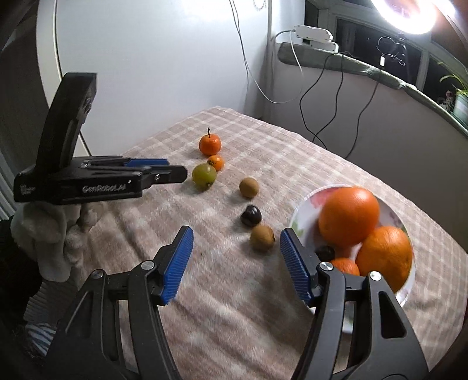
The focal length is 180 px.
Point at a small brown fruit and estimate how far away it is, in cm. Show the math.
Position in the image: (249, 186)
Edge pixels: (242, 180), (256, 194)
Span in pixels = √((256 − 242)² + (194 − 180)²) = 20 px
True span ≈ 2.6 cm
Distance = focal length × true span ÷ span in pixels = 180 × 2.6 ÷ 20 = 23.4 cm
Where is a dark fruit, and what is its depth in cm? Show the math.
Position in the image: (251, 217)
Edge pixels: (246, 225), (257, 208)
Span in pixels = √((257 − 246)² + (225 − 208)²) = 20 px
True span ≈ 2.3 cm
Distance = focal length × true span ÷ span in pixels = 180 × 2.3 ÷ 20 = 20.7 cm
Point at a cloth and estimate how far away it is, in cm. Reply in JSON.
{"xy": [236, 319], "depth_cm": 12.8}
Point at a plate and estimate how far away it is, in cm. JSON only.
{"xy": [304, 218], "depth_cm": 18.0}
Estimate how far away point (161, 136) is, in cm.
35.3
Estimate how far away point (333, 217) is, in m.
0.150
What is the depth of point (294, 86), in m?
0.519
